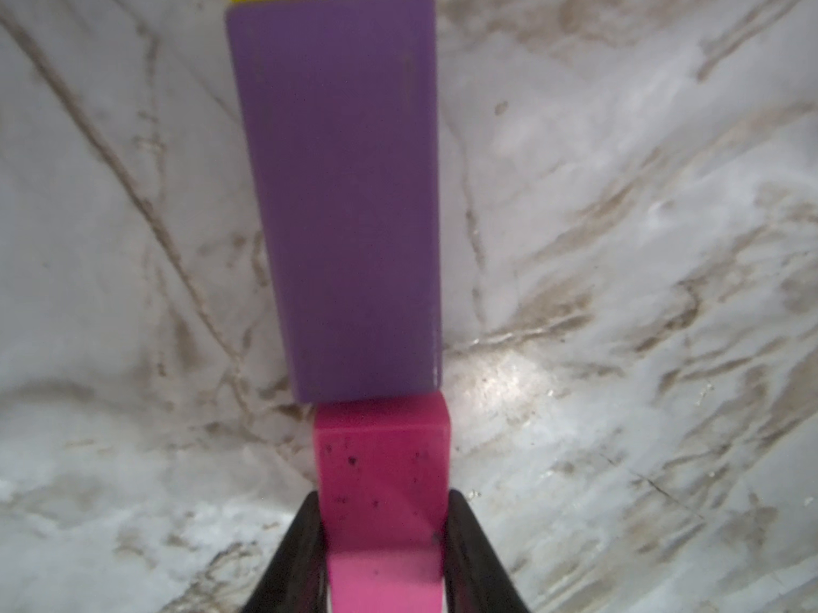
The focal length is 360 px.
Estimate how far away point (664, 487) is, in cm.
10.3
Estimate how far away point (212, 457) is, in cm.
9.1
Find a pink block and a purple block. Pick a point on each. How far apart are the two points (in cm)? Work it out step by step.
Pink block: at (380, 440), depth ~ 7.5 cm
Purple block: at (334, 59), depth ~ 5.2 cm
Gap across the image ~ 6.0 cm
Depth gap = 7.5 - 5.2 = 2.3 cm
Straight-line distance = sqrt(gap across the image**2 + depth gap**2) = sqrt(6.0**2 + 2.3**2) = 6.4 cm
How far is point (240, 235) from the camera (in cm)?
7.3
